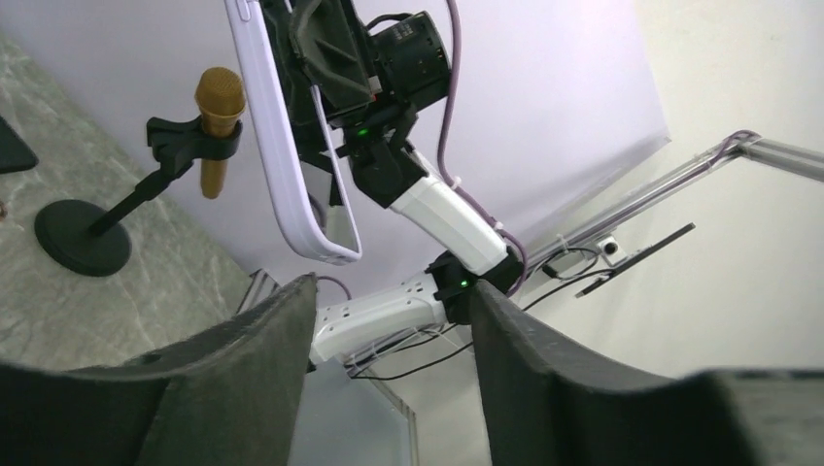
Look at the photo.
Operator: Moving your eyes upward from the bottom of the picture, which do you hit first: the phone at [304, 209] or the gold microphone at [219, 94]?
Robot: The phone
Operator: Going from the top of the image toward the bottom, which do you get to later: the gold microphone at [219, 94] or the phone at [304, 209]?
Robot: The phone
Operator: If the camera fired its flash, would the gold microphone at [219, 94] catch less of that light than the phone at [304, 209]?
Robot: Yes
